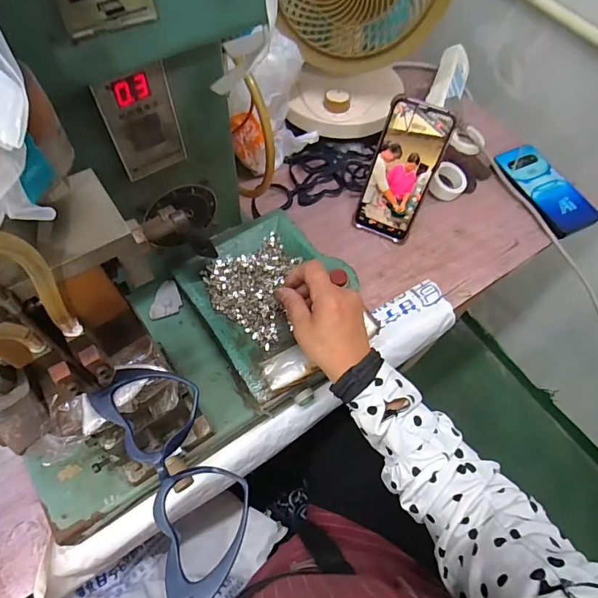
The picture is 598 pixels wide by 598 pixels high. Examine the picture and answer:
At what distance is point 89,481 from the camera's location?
376 mm

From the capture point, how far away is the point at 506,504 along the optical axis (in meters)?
0.333

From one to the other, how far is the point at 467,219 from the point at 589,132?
38.3 cm

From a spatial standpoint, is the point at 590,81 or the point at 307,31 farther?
the point at 590,81

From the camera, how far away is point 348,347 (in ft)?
1.223

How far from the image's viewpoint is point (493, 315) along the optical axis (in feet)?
4.158

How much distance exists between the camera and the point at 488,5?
809mm

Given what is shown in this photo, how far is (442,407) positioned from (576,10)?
98.8 cm

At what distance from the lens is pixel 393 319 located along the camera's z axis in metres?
0.513

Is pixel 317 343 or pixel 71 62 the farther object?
pixel 317 343

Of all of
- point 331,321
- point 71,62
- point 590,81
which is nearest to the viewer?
point 71,62

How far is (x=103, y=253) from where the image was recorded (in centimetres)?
20.9

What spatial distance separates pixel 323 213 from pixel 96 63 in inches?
15.79

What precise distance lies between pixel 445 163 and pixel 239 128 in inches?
11.91

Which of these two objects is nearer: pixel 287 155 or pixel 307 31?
pixel 307 31

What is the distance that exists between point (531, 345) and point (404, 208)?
85.7cm

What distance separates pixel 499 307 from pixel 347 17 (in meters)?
0.952

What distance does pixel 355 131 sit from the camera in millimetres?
614

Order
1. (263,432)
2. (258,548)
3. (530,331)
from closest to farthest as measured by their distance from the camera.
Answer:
(263,432) → (258,548) → (530,331)

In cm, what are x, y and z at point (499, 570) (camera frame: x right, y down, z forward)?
(14.0, 19.0, 28.4)

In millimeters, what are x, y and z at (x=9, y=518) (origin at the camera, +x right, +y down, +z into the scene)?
(-286, 217, 396)

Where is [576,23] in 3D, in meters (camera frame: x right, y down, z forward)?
(0.465, -0.460, 0.711)

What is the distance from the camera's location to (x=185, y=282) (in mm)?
447
